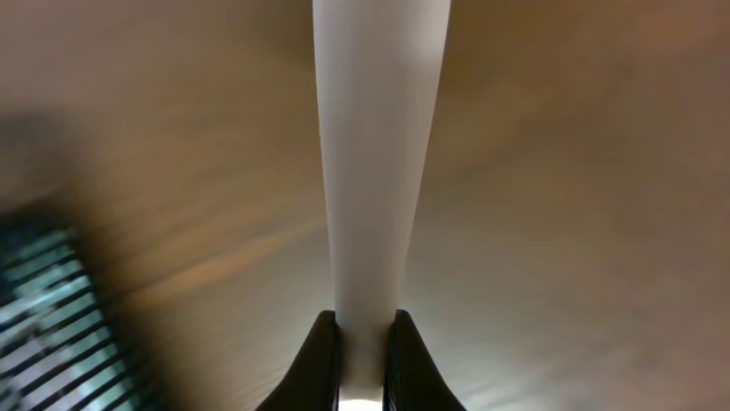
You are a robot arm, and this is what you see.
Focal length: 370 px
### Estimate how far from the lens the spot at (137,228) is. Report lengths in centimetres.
26.4 cm

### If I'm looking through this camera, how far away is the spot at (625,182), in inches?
9.0 in

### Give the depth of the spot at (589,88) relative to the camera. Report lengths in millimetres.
226 mm

